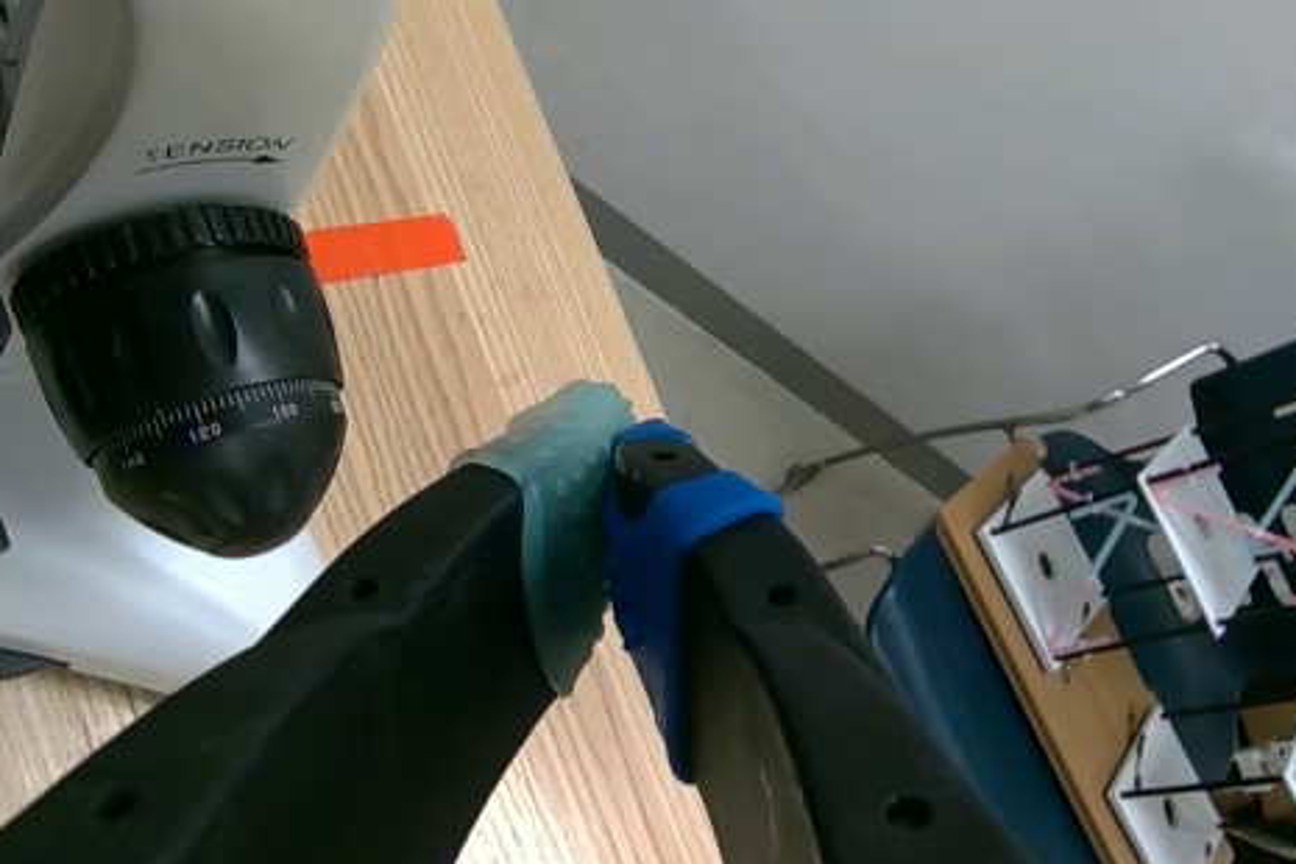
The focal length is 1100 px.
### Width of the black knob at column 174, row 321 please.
About 51 millimeters across.

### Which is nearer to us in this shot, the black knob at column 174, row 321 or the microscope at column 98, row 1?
Pretty sure it's the microscope.

